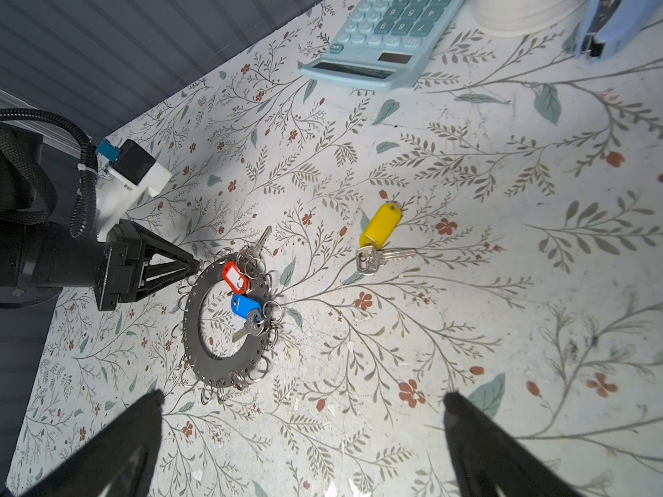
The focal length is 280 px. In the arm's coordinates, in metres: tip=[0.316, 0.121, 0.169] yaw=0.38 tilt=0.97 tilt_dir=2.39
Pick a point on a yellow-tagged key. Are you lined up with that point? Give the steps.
Yellow-tagged key: pixel (379, 223)
Going straight down, the gripper lands at: (408, 383)
Offset right in the image ≈ -0.006 m
Offset up in the image ≈ 0.127 m
Image right, in the arm's axes = (cos(yaw), sin(yaw)) = (cos(0.38), sin(0.38)) = (0.929, 0.371)
Image up, in the arm's axes = (-sin(yaw), cos(yaw)) = (-0.371, 0.929)
Move = offset right × image right + offset up × image up = -0.006 × (0.929, 0.371) + 0.127 × (-0.371, 0.929) = (-0.053, 0.116) m
New position = tip + move = (0.316, 0.121) + (-0.053, 0.116) = (0.263, 0.237) m
Length of the move = √((-0.053)² + 0.116²) = 0.128 m
Lined up (within 0.02 m)? 0.128 ≥ 0.02, so no
